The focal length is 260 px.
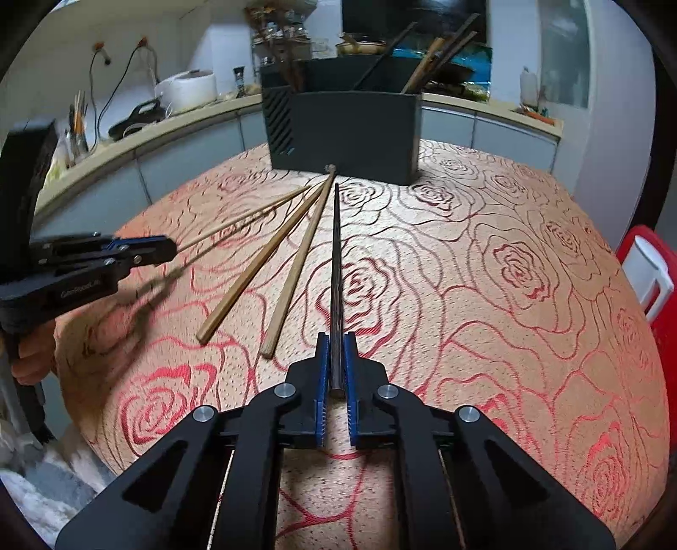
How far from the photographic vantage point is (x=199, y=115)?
0.623 m

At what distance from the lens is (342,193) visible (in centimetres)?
28.0

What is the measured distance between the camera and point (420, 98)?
24.1cm

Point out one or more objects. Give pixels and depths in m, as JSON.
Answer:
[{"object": "dark chopstick", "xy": [337, 262], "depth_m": 0.185}]

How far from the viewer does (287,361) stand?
5.19 inches

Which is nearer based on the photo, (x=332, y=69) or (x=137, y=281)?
(x=137, y=281)

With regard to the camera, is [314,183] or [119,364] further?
[314,183]

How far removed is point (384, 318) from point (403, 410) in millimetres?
89

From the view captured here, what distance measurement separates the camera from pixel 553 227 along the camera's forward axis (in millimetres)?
232

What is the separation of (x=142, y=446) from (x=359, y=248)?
0.202 meters

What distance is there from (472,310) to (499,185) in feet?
0.901

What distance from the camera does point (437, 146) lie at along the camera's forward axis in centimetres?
45.6

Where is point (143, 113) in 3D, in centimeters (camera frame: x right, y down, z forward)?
(-77.7, -66.2, 66.8)

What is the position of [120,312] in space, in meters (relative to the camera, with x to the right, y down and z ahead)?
(-0.176, 0.028, 0.157)

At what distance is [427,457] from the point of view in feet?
0.154

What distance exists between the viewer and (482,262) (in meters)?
0.187

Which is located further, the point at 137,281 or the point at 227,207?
the point at 227,207

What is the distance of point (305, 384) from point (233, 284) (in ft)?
0.371
